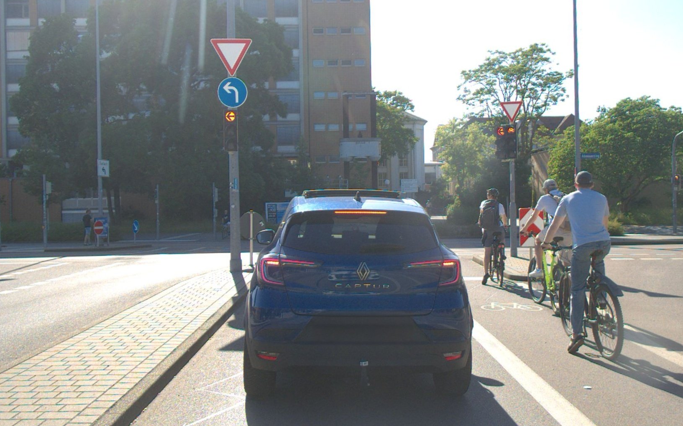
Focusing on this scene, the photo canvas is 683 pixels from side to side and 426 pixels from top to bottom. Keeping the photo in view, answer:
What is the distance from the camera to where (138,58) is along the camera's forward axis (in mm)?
49195

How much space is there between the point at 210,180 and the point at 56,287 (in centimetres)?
4000

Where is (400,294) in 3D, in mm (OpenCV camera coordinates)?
(423, 559, 4865)

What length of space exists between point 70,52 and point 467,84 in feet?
125

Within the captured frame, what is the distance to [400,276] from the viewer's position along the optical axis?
4.89 meters

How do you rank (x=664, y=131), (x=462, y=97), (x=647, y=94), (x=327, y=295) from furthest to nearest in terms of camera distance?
(x=462, y=97) → (x=647, y=94) → (x=664, y=131) → (x=327, y=295)

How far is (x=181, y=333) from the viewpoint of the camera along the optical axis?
7306 millimetres

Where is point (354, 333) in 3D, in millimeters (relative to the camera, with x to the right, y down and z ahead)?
(92, 841, 4961)

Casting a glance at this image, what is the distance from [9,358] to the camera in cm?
683

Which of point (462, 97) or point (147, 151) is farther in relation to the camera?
point (462, 97)

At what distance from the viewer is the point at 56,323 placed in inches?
347

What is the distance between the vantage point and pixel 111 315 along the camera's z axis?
8.46m

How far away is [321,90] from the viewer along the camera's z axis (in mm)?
79390

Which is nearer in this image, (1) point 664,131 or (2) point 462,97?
(1) point 664,131

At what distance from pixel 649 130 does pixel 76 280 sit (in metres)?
37.8

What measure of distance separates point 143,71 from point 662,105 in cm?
3721

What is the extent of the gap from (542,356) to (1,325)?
6.67 metres

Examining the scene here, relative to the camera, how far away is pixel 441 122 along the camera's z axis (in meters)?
77.9

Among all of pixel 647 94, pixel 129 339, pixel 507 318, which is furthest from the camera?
pixel 647 94

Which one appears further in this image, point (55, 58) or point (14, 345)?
point (55, 58)

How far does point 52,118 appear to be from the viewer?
49875 millimetres

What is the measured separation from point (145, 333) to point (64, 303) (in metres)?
4.06

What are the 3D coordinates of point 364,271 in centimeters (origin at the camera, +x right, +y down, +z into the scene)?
(17, 40, 481)
